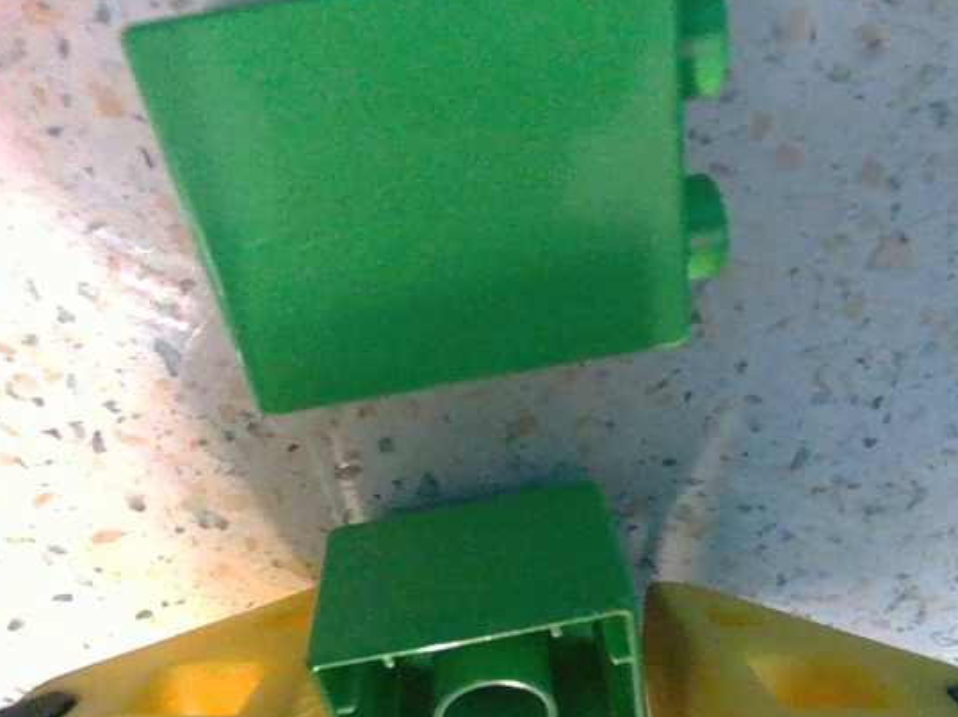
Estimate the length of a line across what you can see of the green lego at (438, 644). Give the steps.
True size ≈ 3.1 cm
Opposite edges: (308, 655), (638, 629)
Size in the image = √((638 - 308)² + (655 - 629)²) = 331 px
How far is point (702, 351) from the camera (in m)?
0.078
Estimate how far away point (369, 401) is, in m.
0.078
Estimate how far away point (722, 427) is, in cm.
8.4
